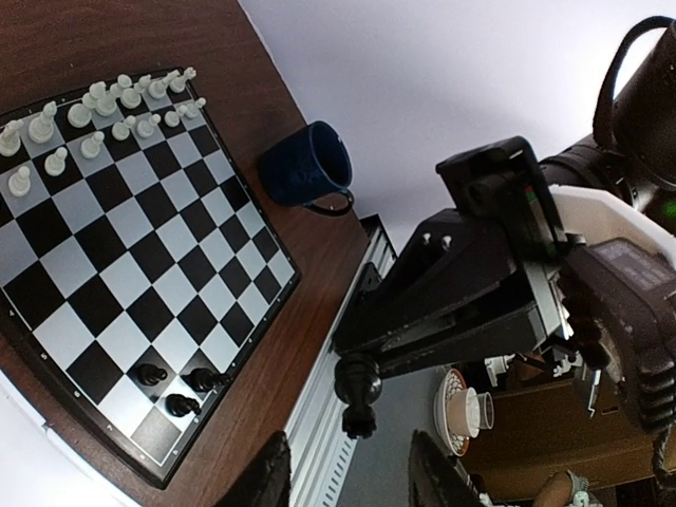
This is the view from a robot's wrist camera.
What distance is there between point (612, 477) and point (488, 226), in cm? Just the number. 307.9
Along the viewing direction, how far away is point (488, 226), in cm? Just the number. 12.3
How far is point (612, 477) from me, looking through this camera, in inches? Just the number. 72.5
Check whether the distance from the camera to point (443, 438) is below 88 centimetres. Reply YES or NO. YES
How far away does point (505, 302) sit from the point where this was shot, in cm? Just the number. 12.9
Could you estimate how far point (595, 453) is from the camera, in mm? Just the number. 1828
